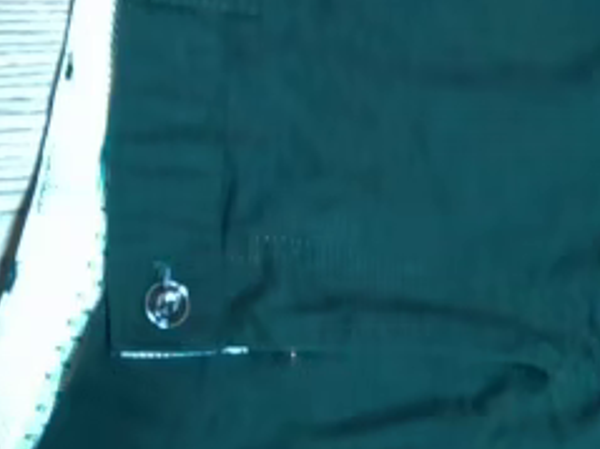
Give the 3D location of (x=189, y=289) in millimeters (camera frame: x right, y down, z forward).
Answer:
(-39, 22, 289)

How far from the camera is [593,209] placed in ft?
1.15

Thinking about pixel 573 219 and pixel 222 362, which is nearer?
pixel 222 362

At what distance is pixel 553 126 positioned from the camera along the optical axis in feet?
1.14

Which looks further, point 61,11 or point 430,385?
point 430,385

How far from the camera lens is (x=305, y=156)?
1.017 ft

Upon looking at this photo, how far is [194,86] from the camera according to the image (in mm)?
299

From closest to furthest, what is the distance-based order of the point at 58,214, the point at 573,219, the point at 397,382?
the point at 58,214 → the point at 397,382 → the point at 573,219

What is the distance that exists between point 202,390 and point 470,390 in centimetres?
10.4

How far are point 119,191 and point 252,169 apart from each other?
1.96 inches

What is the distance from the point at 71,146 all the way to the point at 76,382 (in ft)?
0.26

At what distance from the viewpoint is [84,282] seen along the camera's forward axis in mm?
280

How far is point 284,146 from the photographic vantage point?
308 mm

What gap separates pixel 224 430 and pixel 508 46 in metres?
0.20

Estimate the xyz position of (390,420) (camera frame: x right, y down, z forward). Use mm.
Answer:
(33, 71, 308)

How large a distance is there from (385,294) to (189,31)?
0.404ft

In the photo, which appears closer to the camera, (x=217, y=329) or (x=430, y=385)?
(x=217, y=329)

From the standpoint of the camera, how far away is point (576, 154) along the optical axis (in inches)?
13.80

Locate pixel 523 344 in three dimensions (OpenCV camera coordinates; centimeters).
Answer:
(8.7, 4.6, 32.8)

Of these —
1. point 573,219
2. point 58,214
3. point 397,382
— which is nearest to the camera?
point 58,214

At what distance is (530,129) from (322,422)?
14.9cm

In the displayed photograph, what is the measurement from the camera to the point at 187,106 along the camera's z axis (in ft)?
0.97

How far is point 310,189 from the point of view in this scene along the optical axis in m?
0.31
